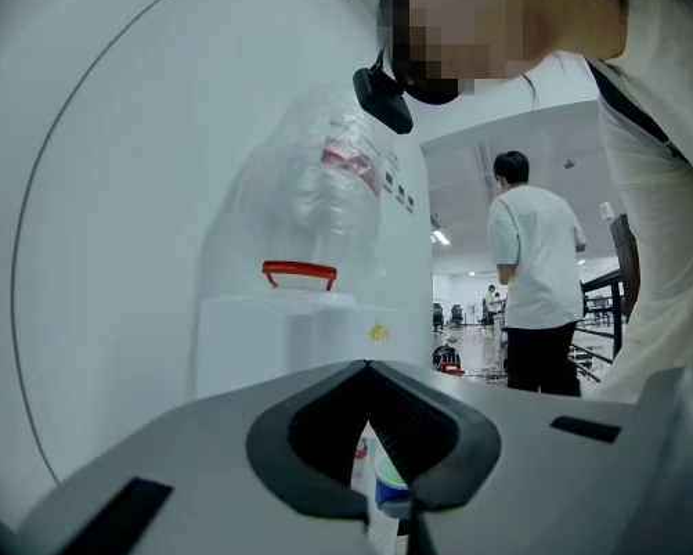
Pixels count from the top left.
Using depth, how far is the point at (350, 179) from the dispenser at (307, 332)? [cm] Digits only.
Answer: 26
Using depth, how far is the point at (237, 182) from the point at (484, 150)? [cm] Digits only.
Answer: 347
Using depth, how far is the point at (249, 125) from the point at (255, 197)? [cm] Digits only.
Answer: 25
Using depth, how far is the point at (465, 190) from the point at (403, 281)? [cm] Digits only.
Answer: 349
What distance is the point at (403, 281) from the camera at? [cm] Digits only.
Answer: 101
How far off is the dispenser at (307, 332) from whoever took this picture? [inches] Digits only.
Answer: 8
